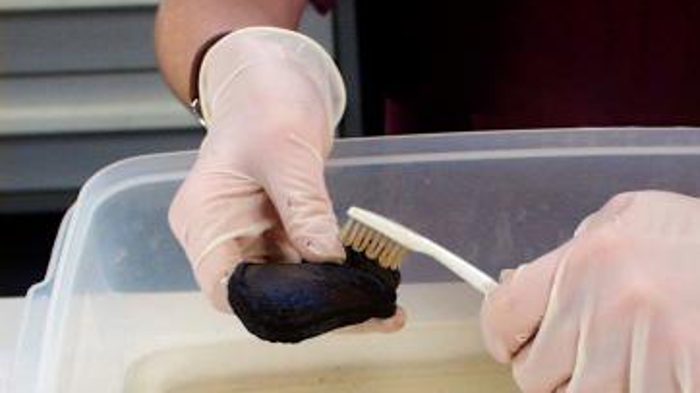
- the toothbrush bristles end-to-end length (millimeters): 27
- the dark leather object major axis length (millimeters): 62
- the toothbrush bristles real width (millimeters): 11
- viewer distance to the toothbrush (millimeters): 624
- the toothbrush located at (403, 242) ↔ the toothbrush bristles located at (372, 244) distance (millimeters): 16
